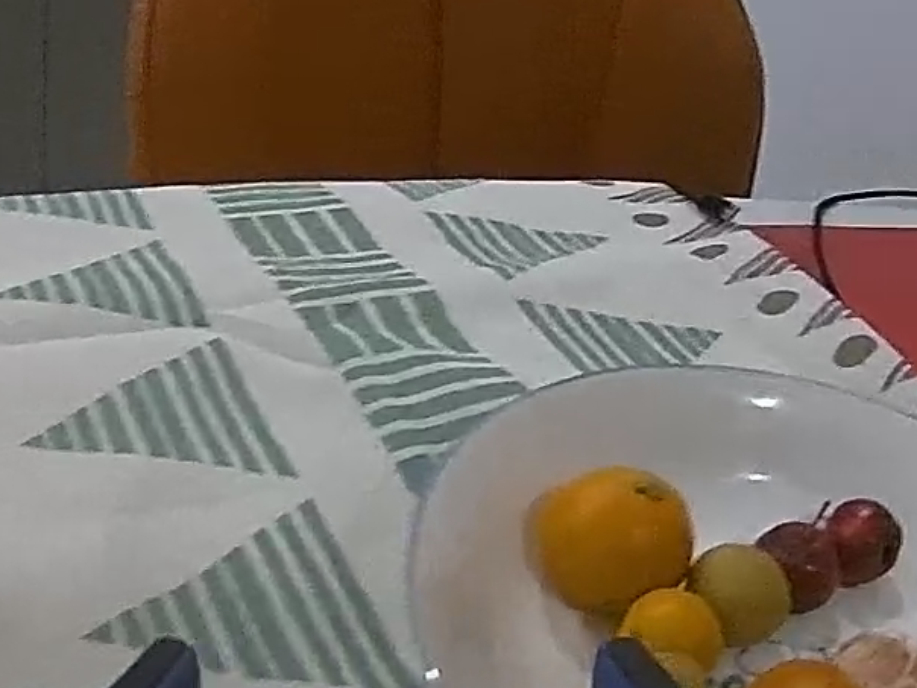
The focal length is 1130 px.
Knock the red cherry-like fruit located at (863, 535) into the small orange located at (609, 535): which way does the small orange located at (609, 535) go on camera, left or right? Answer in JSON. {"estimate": "left"}
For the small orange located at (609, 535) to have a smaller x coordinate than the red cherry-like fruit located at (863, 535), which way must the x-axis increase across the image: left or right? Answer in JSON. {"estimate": "right"}
